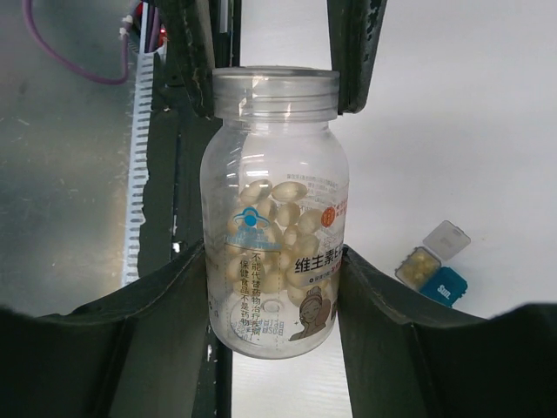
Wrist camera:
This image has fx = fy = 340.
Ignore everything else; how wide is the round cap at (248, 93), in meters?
Around 0.014 m

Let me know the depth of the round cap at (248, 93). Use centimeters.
Around 8.9 cm

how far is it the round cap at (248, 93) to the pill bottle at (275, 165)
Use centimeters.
Around 2.0 cm

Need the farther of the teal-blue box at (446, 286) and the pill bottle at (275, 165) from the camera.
The teal-blue box

